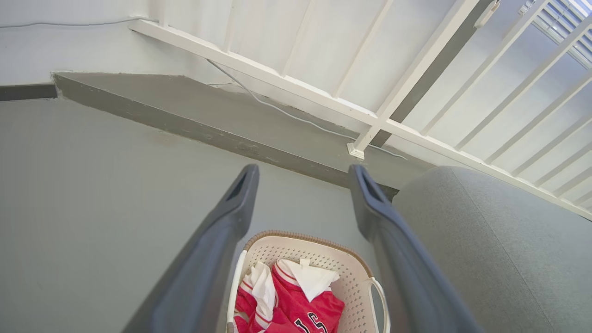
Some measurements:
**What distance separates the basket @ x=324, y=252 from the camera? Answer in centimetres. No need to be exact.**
50 centimetres.

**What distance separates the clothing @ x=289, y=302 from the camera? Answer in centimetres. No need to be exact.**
45 centimetres.

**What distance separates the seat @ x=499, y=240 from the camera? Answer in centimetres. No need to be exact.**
45 centimetres.

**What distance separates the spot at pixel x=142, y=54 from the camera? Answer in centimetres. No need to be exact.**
71 centimetres.

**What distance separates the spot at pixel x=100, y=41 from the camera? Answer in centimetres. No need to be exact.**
61 centimetres.

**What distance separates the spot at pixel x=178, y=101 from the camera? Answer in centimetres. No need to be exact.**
73 centimetres.

